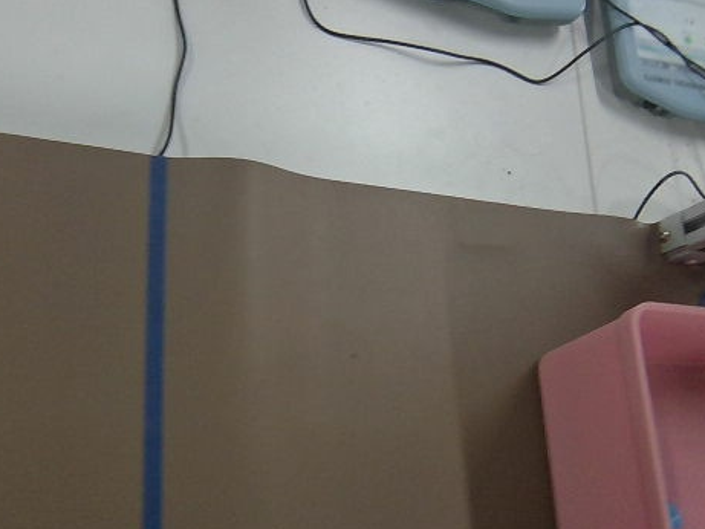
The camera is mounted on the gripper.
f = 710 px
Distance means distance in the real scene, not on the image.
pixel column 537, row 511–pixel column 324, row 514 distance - 14 cm
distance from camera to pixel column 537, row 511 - 43 cm
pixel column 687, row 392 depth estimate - 48 cm
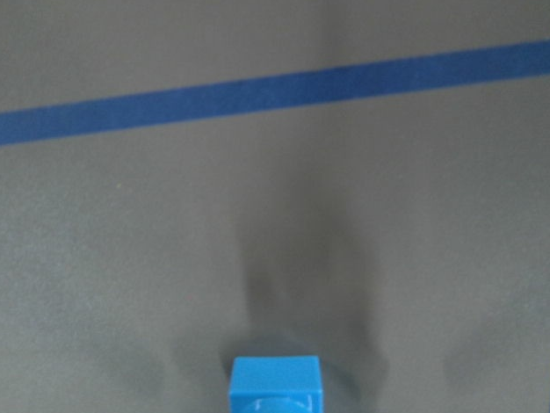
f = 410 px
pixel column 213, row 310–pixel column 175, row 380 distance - 4 cm
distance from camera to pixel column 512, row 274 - 15 cm
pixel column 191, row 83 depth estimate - 13 cm
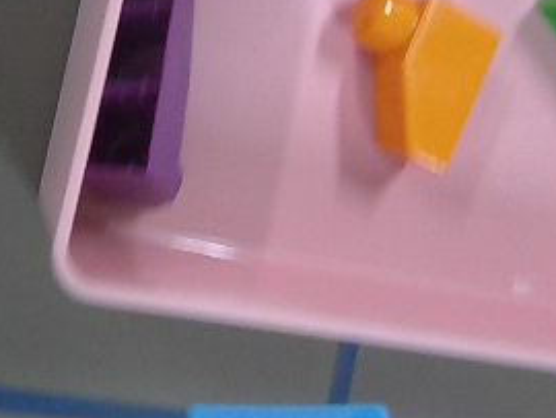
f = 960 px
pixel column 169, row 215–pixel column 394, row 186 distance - 11 cm
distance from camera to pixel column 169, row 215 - 41 cm
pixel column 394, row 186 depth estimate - 45 cm
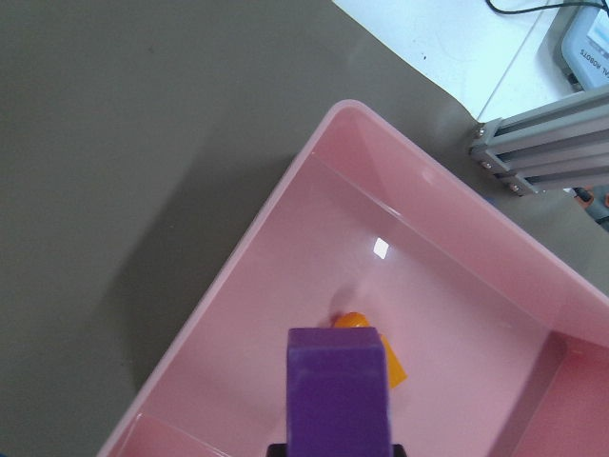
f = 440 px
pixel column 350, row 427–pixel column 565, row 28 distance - 56 cm
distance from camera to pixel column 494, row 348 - 38 cm
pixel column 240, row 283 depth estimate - 33 cm
